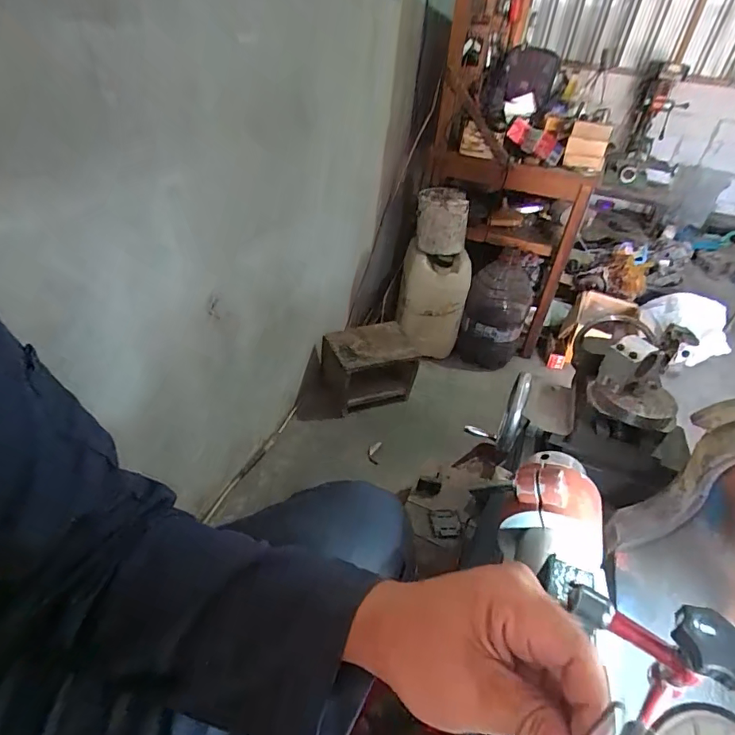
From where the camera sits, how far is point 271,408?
1145 millimetres

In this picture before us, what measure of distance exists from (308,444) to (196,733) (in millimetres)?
1182

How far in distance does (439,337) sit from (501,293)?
11.58 inches

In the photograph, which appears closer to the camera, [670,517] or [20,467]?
[20,467]

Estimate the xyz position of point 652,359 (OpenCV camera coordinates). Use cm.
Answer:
(38.7, -1.0, 62.3)

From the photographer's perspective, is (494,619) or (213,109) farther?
(213,109)

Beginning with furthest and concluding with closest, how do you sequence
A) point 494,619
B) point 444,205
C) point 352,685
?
point 444,205 > point 352,685 > point 494,619

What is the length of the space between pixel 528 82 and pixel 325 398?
1395mm

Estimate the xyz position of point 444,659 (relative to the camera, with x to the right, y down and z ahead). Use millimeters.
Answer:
(38, 145, 227)

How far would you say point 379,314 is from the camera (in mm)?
2075

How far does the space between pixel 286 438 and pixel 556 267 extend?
1232mm

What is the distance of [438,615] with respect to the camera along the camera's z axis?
0.235 meters

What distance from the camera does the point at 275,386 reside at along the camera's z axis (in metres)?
1.114

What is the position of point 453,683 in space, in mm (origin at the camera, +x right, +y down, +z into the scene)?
(42, 153, 222)

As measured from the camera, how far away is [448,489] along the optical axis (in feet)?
3.735

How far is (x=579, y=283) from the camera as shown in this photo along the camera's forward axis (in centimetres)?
225.4

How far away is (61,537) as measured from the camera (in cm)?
27.6

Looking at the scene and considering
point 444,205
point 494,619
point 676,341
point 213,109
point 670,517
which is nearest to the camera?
point 494,619

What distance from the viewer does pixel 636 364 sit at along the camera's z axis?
1.978ft

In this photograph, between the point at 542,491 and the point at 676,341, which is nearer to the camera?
the point at 542,491

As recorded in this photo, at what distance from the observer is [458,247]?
159.8 cm

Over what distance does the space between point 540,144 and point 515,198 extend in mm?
254

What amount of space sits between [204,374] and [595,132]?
4.908 feet
